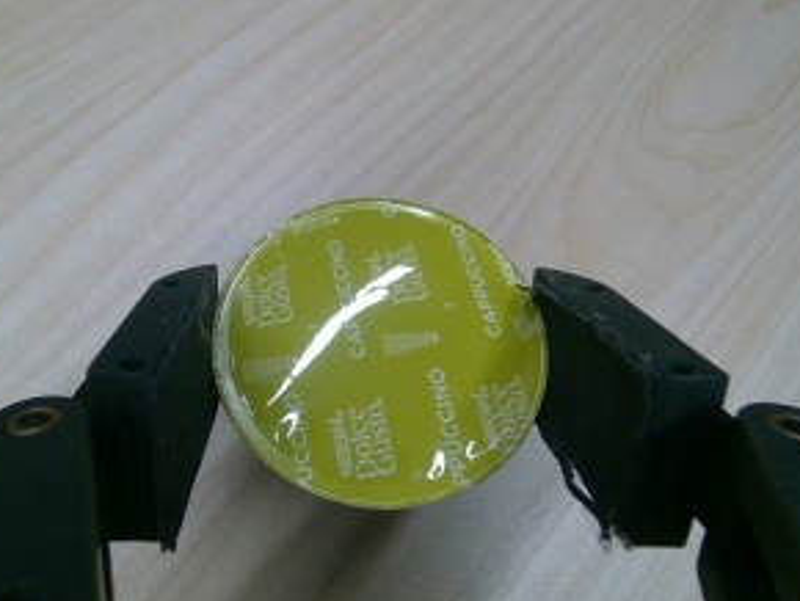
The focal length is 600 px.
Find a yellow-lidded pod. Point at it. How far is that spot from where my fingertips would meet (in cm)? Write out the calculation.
Where the fingertips would meet: at (374, 324), depth ≈ 11.4 cm
Yellow-lidded pod: at (382, 340), depth ≈ 8.4 cm
Ahead = object depth − fingertip depth = 8.4 − 11.4 = -3.0 cm
Right of the fingertips ≈ -0.1 cm
Down from the fingertips ≈ 0.0 cm
Distance = √(ahead² + right² + down²) = √((-3.0)² + (-0.1)² + 0.0²) = 3.0 cm
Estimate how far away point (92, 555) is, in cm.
5.1
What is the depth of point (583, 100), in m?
0.176
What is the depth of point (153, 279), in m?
0.141
